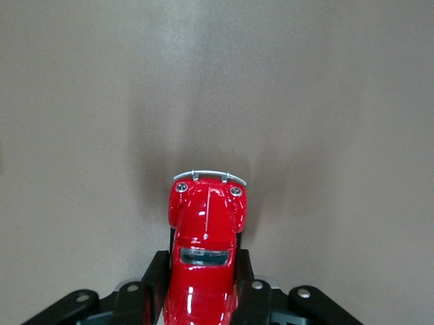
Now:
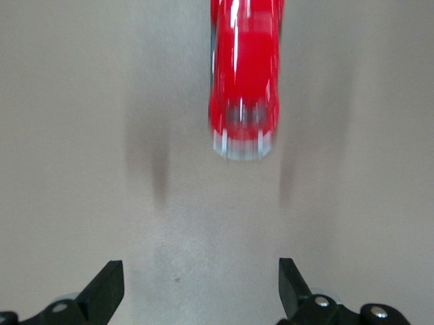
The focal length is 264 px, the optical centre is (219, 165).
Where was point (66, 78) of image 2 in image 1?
[23, 271]
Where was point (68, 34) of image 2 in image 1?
[28, 228]
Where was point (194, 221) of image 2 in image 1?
out of view
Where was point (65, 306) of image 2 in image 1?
on the gripper
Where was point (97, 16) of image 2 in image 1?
[61, 214]
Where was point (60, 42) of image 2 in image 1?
[18, 236]
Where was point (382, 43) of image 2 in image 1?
[360, 258]
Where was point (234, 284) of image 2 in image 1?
out of view
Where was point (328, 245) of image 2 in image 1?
out of view
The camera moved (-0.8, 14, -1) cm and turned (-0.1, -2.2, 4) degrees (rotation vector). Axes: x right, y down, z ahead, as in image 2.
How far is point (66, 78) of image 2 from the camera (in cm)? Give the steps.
Same point in image 1: (23, 271)
Lens distortion: small
Without the rotation = (23, 271) rotated by (0.1, 2.2, -4) degrees = (46, 280)
Parallax in y = 280 - 78 = 202 px
Pixels from centre = 280 - 165 = 115 px
Depth = (focal length · move down - pixels from centre · move ahead) / parallax = (264 · 14 - 115 · (-1)) / 202 = (3696 - (-115)) / 202 = 3811 / 202 = 18.9 cm
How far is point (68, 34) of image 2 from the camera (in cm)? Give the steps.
Same point in image 1: (28, 228)
Lens distortion: small
Without the rotation = (28, 228) rotated by (0.1, 2.2, -4) degrees = (48, 238)
Parallax in y = 238 - 34 = 204 px
Pixels from centre = 238 - 165 = 73 px
Depth = (focal length · move down - pixels from centre · move ahead) / parallax = (264 · 14 - 73 · (-1)) / 204 = (3696 - (-73)) / 204 = 3769 / 204 = 18.5 cm
